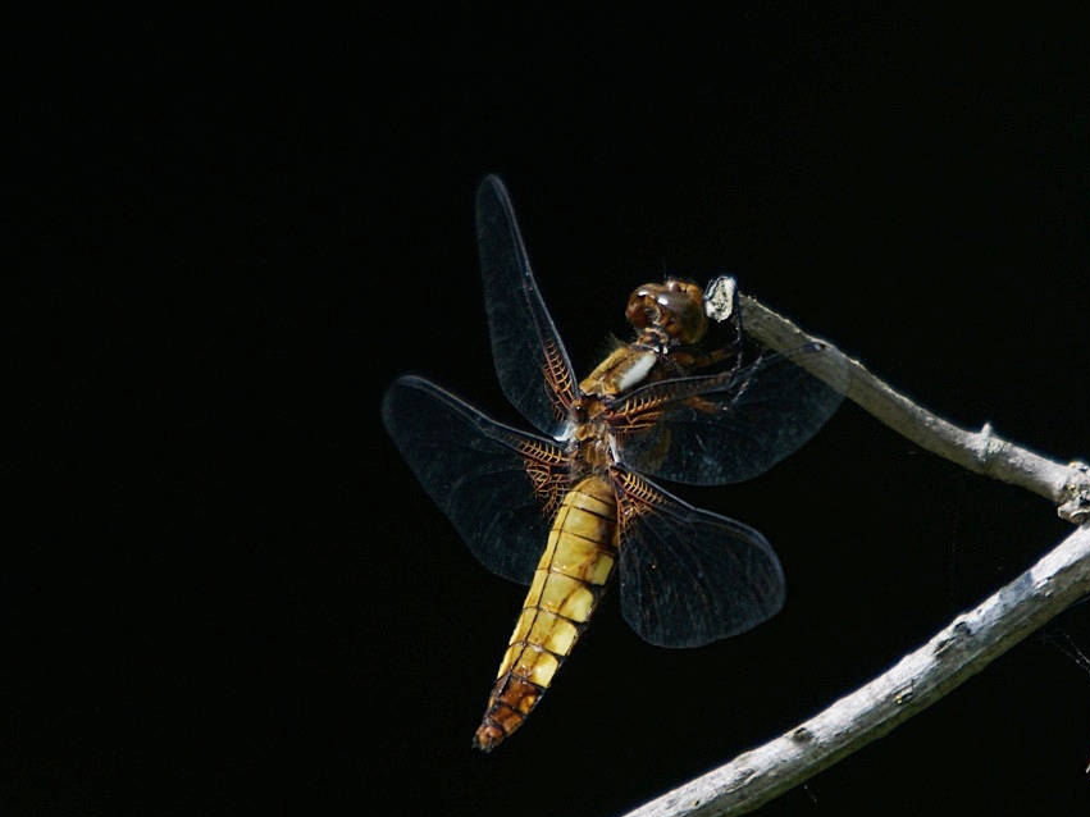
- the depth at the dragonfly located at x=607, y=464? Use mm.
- 165 millimeters
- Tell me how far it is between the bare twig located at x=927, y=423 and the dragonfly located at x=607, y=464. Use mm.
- 30 millimeters
